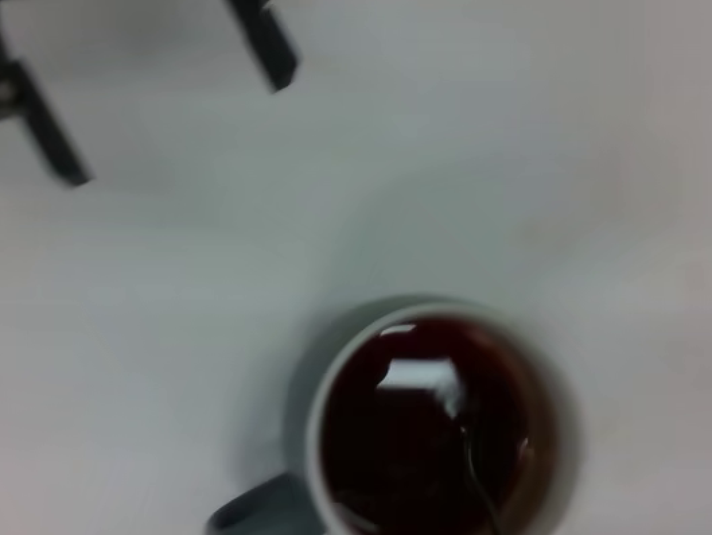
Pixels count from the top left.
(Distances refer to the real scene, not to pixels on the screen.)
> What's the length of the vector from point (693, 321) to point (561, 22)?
Just about 5.2 in.
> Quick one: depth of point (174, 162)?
12.4 in, roughly.
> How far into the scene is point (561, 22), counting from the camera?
About 13.3 in from the camera.
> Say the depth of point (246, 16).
9.4 in from the camera.
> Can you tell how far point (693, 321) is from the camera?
Around 12.9 in.
